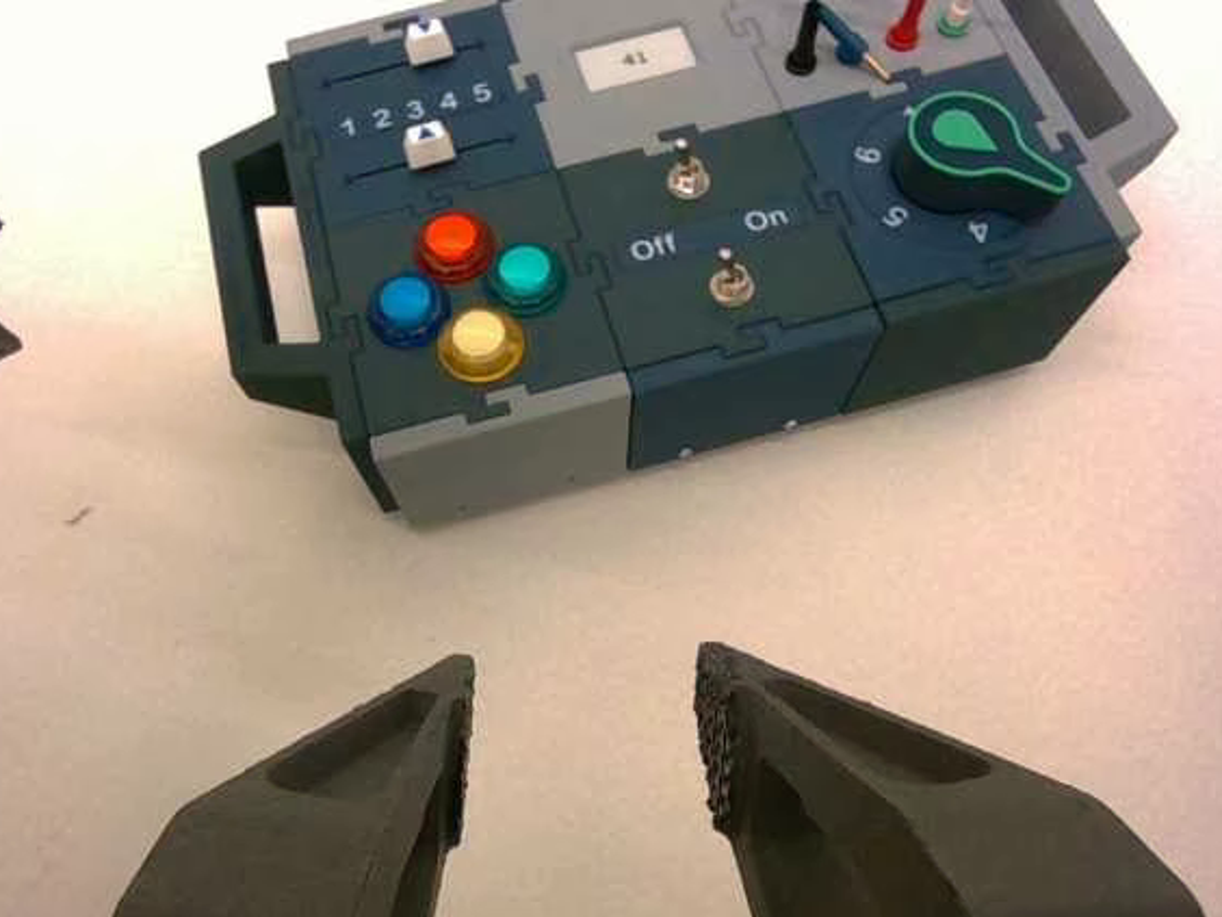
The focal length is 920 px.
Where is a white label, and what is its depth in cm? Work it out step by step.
Position in the image: (638, 59)
Endpoints: (582, 73), (690, 47)
Span in pixels = sqrt((690 - 582)**2 + (73 - 47)**2) = 111 px
True span ~ 4.8 cm
Distance from the camera = focal length * true span / span in pixels = 920 * 4.8 / 111 = 39.8 cm
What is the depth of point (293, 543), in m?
0.424
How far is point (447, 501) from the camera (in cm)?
38.9
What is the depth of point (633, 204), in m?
0.371
